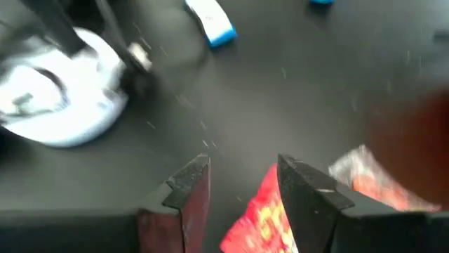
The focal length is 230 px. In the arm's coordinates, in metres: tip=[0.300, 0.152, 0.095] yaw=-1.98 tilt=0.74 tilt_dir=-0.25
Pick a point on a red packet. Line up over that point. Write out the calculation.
Red packet: pixel (263, 218)
Spot straight below the gripper: (252, 186)
Error right in the picture ≈ 0.008 m
Error up in the picture ≈ -0.027 m
Picture right, in the arm's axes = (cos(yaw), sin(yaw)) = (cos(-1.98), sin(-1.98)) = (-0.398, -0.917)
Picture up, in the arm's axes = (-sin(yaw), cos(yaw)) = (0.917, -0.398)
Move = error right * picture right + error up * picture up = 0.008 * (-0.398, -0.917) + (-0.027) * (0.917, -0.398) = (-0.028, 0.003) m
New position = tip + move = (0.300, 0.152) + (-0.028, 0.003) = (0.272, 0.155) m
Distance to move = sqrt((-0.028)^2 + 0.003^2) = 0.028 m
Lined up to begin with (within 0.02 m)? 0.028 >= 0.02, so no
